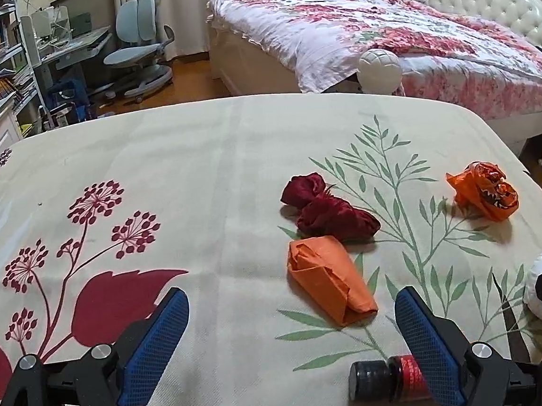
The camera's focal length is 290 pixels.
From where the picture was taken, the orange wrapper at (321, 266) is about 143 mm away.
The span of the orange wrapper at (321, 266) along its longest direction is 52 mm.
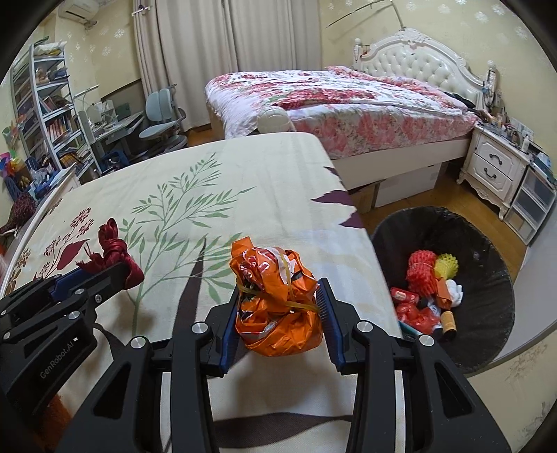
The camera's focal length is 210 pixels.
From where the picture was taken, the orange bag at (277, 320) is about 84 mm away.
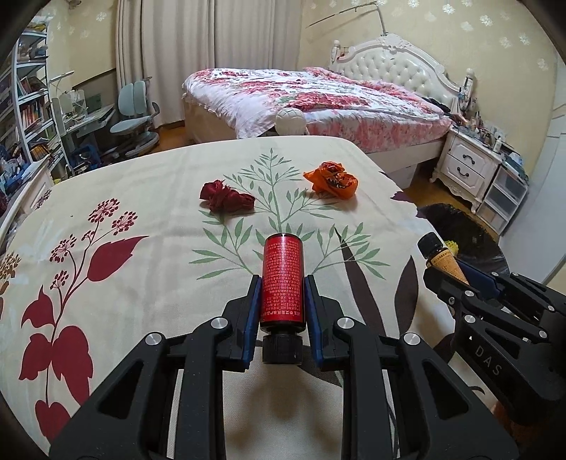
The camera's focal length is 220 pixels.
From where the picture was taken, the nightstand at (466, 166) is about 1260 mm away.
